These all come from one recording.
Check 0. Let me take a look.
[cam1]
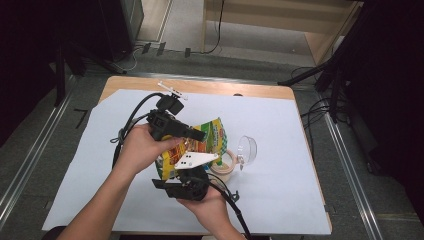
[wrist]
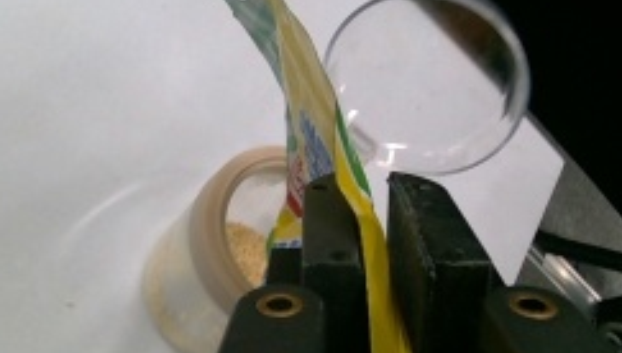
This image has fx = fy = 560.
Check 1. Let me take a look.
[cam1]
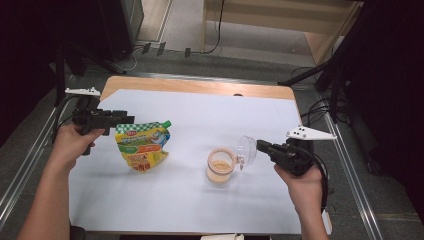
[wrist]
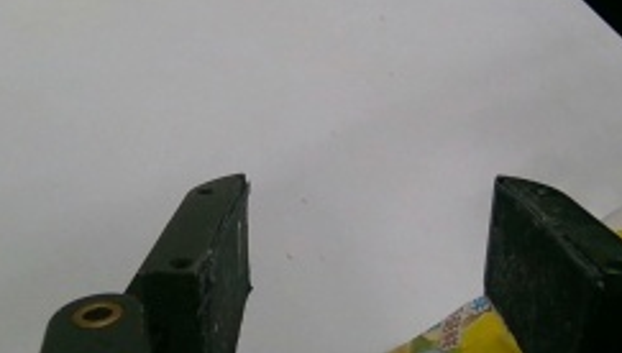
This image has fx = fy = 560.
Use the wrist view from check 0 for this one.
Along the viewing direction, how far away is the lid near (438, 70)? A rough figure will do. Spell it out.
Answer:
Twenty-two centimetres.
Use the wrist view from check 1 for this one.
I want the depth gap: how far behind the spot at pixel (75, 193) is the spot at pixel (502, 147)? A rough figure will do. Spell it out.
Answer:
Fifteen centimetres.
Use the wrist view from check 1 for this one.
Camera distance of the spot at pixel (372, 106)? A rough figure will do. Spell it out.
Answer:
Thirty-six centimetres.
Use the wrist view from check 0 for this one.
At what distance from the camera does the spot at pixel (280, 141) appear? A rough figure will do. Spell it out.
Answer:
Thirty-six centimetres.
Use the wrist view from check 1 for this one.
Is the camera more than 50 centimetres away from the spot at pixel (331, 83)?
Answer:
No.
